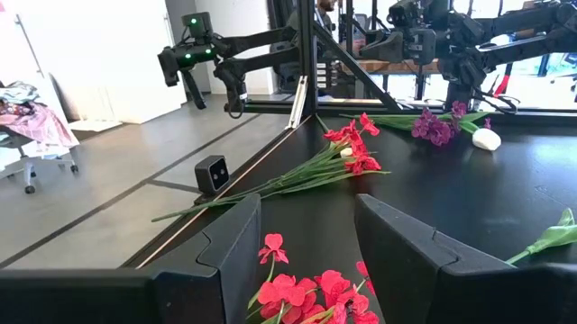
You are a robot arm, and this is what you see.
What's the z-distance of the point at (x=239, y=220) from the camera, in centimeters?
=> 8 centimeters, roughly.
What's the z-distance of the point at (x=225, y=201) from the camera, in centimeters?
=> 41 centimeters, roughly.
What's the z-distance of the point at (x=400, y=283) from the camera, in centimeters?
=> 8 centimeters, roughly.
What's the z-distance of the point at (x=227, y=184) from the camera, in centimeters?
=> 46 centimeters, roughly.
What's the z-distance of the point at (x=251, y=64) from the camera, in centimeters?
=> 83 centimeters, roughly.
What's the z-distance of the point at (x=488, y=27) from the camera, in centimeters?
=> 57 centimeters, roughly.
